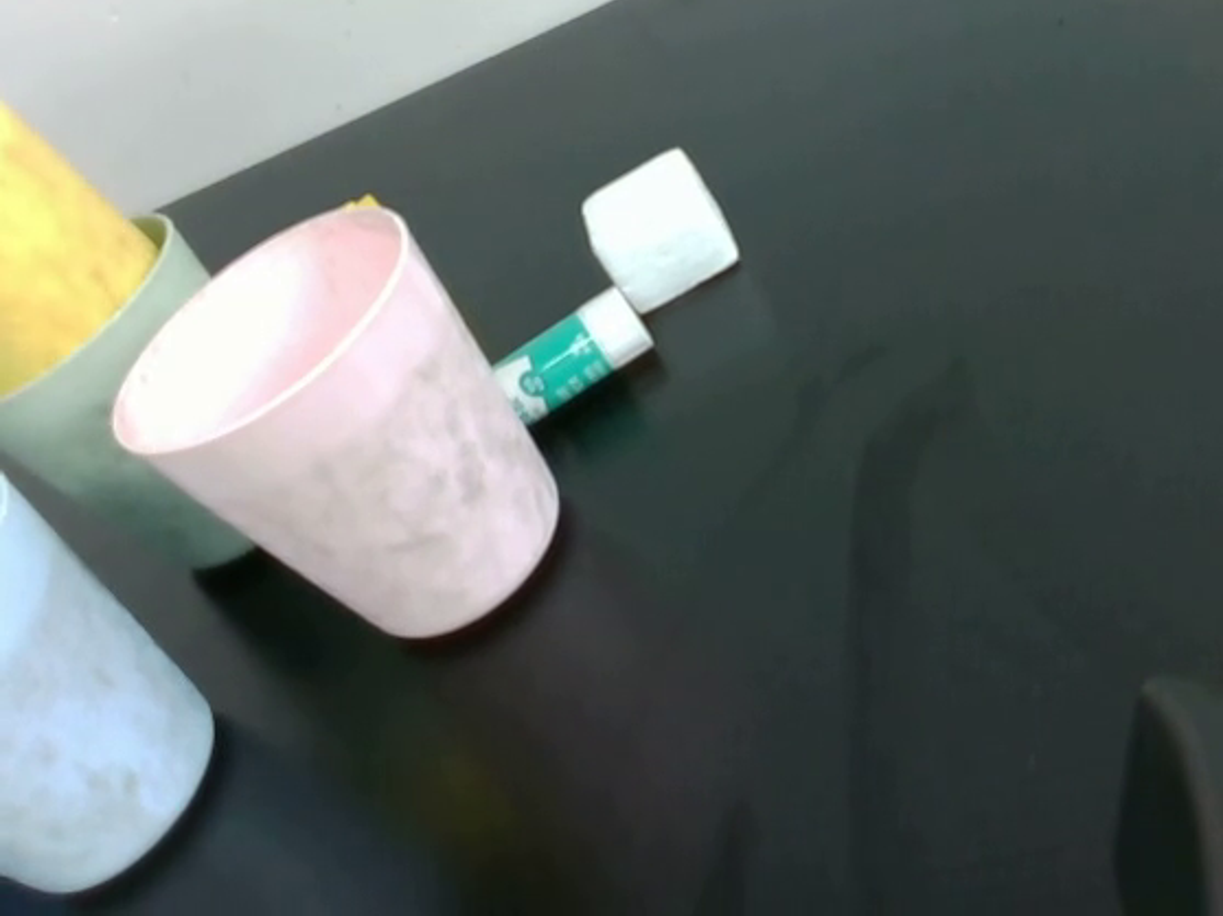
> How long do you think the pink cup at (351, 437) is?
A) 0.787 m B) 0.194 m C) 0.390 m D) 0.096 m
D)
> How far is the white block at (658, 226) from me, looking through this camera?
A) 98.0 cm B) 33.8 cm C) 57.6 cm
B)
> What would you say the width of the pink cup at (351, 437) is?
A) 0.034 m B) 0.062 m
B)
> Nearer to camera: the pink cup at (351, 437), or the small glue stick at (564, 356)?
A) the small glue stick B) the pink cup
B)
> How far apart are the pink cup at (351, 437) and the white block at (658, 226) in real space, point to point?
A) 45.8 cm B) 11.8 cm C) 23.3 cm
B)
